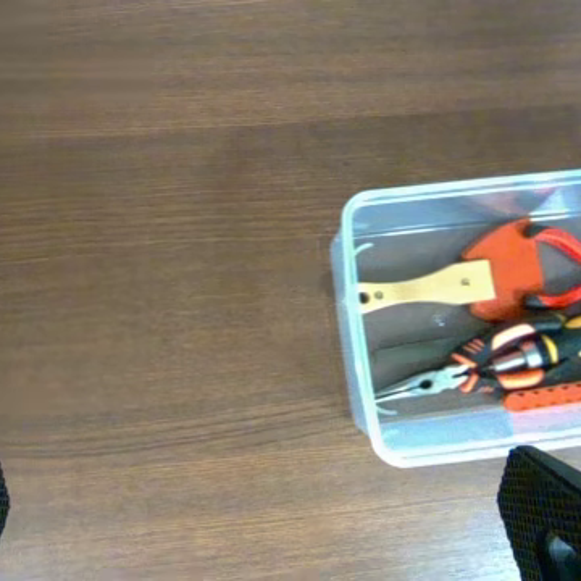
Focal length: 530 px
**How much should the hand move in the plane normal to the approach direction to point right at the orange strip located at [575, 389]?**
right by 26.3cm, then down by 18.9cm

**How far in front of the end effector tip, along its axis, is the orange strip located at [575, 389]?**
28.2cm

